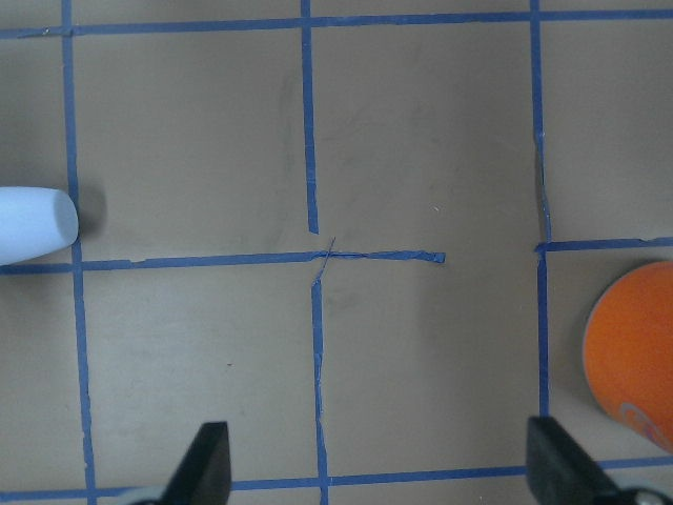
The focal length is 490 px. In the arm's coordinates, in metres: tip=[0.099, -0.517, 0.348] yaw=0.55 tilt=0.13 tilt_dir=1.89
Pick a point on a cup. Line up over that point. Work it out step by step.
Cup: at (34, 225)
Going straight down, the gripper lands at: (343, 317)
Error right in the picture ≈ -0.280 m
Error up in the picture ≈ 0.096 m
Picture right, in the arm's axes = (cos(yaw), sin(yaw)) = (cos(0.55), sin(0.55)) = (0.853, 0.523)
Picture up, in the arm's axes = (-sin(yaw), cos(yaw)) = (-0.523, 0.853)
Move = error right × picture right + error up × picture up = -0.280 × (0.853, 0.523) + 0.096 × (-0.523, 0.853) = (-0.289, -0.065) m
Target = tip + move = (0.099, -0.517) + (-0.289, -0.065) = (-0.190, -0.582) m
Distance to move = √((-0.289)² + (-0.065)²) = 0.296 m
Already lined up (within 0.02 m)? 0.296 ≥ 0.02, so no
